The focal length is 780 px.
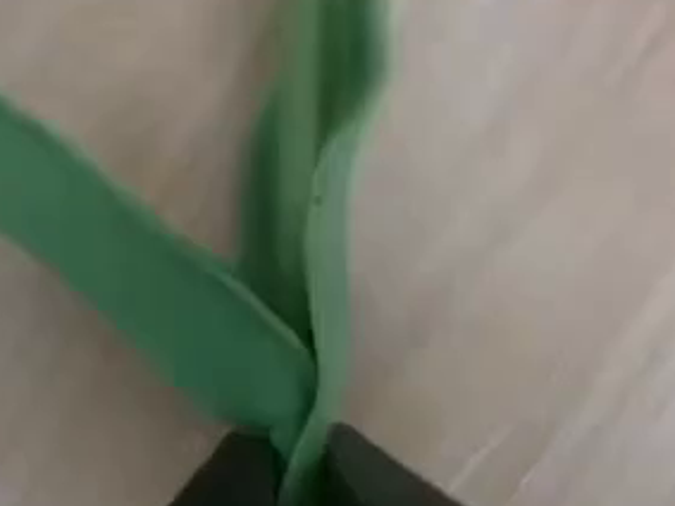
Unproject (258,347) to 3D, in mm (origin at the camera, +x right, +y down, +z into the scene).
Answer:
(-9, 11, 85)

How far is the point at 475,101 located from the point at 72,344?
0.049 m

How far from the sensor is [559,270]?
0.089m

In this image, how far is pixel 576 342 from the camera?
0.299 feet

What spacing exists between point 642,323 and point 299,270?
1.58 inches

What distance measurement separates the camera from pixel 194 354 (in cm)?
8.2

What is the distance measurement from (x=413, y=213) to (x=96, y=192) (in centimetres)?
3.3

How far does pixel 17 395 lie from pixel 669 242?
7.3cm

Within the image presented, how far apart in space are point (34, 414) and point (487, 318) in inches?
1.95

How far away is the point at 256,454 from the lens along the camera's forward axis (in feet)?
0.289

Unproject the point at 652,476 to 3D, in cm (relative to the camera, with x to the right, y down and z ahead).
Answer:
(3.6, 2.6, 9.5)

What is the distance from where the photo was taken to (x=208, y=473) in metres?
0.083

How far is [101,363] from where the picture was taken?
78mm

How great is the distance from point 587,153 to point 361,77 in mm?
27

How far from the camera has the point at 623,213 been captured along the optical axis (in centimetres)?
9.1

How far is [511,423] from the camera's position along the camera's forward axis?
0.295 feet

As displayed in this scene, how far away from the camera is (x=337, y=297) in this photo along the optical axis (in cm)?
8.4

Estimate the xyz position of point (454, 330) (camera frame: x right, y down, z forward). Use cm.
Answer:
(1.2, 0.9, 8.6)
